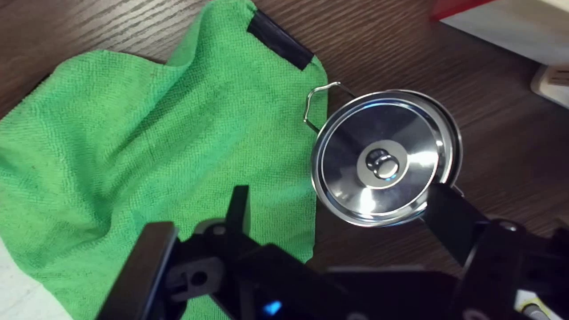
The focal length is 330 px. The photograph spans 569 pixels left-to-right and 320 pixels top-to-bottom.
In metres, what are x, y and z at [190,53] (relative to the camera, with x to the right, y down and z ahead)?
(-0.061, -0.070, 0.211)

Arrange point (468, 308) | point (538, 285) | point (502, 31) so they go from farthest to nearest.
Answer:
1. point (502, 31)
2. point (538, 285)
3. point (468, 308)

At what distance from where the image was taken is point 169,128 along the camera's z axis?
0.249 m

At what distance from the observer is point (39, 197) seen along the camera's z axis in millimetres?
246

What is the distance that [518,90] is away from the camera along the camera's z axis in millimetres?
248

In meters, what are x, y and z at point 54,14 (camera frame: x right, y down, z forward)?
(-0.157, -0.100, 0.223)

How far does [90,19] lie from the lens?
0.736ft

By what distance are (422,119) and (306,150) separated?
0.087m

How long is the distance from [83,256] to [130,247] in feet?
0.121

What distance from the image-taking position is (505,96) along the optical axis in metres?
0.250

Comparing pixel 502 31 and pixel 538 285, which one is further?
pixel 502 31

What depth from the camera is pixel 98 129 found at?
243mm

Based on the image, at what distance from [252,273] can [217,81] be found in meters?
0.175

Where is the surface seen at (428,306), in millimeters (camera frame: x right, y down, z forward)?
(35, 36, 80)

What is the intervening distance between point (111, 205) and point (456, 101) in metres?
0.283

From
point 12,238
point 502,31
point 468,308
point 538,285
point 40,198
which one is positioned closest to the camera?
point 468,308

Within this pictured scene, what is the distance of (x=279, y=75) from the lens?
0.785 feet

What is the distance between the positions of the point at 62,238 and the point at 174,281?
0.770 ft

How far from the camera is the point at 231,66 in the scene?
0.757ft

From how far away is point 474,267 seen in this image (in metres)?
0.084

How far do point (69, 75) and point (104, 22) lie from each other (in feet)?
0.144

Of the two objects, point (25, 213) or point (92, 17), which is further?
point (25, 213)

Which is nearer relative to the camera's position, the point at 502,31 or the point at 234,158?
the point at 502,31
